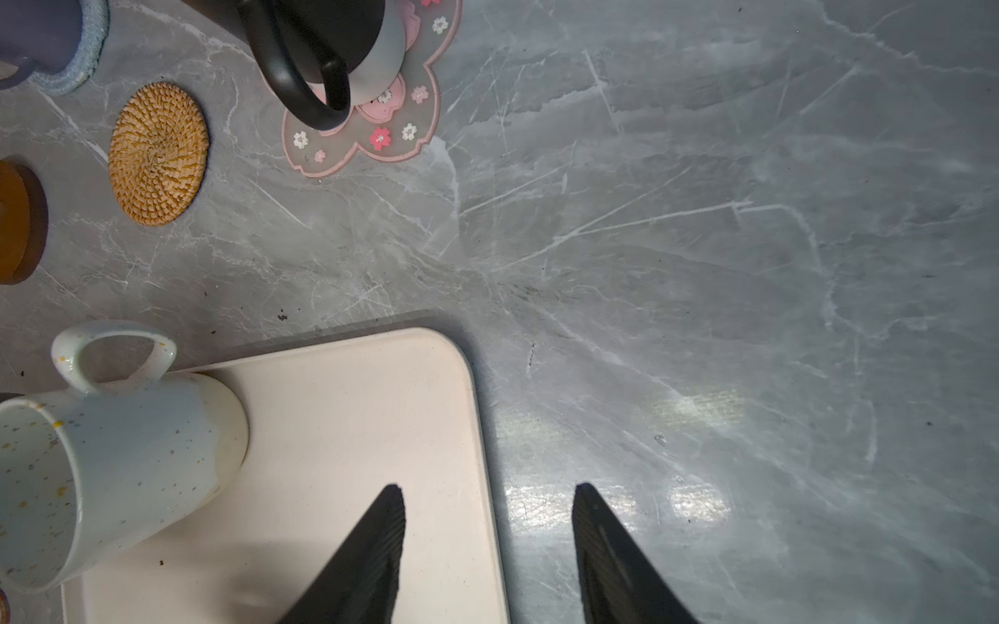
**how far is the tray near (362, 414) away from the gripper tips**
6.3 in

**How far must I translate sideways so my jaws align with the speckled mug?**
left 7.2 in

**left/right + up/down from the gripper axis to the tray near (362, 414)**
left 3.1 in / down 3.1 in

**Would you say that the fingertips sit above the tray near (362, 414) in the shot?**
no

